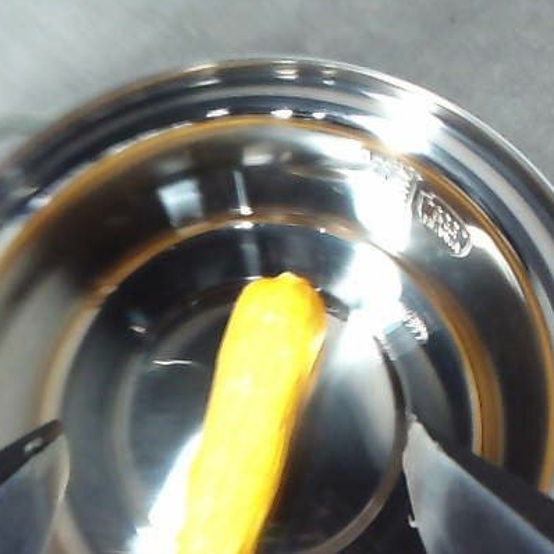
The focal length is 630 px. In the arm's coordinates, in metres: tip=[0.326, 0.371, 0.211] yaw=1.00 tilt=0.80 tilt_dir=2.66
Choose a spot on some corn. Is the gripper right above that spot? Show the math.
Corn: pixel (273, 338)
Where the gripper would land: (256, 504)
Error right in the picture ~ 0.008 m
Error up in the picture ~ 0.062 m
Picture right, in the arm's axes = (cos(yaw), sin(yaw)) = (cos(1.00), sin(1.00)) = (0.540, 0.841)
Picture up, in the arm's axes = (-sin(yaw), cos(yaw)) = (-0.841, 0.540)
Move = error right * picture right + error up * picture up = 0.008 * (0.540, 0.841) + 0.062 * (-0.841, 0.540) = (-0.048, 0.040) m
Target = tip + move = (0.326, 0.371) + (-0.048, 0.040) = (0.278, 0.411) m
Distance to move = sqrt((-0.048)**2 + 0.040**2) = 0.062 m
Lined up (within 0.02 m)? 0.062 >= 0.02, so no
